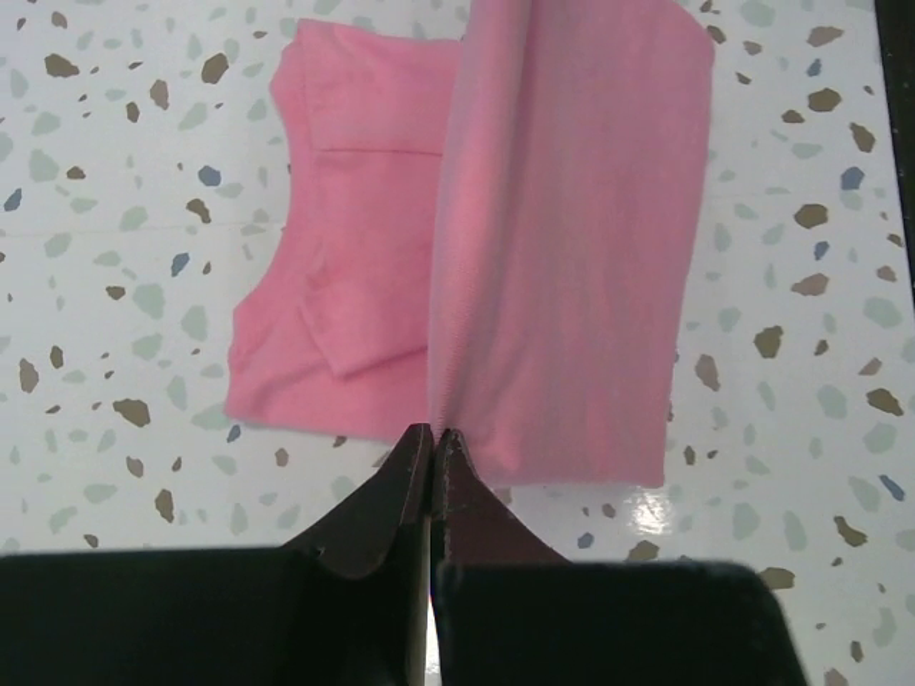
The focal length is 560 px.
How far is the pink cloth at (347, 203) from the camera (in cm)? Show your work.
True span ≈ 24.7 cm
Endpoints: (323, 432), (366, 31)
Span in the image = √((366 − 323)² + (432 − 31)²) = 403 px
Distance = focal length × true span ÷ span in the image = 560 × 24.7 ÷ 403 = 34.3 cm
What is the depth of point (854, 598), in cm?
29.3
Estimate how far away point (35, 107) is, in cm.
35.1
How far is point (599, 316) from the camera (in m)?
0.297
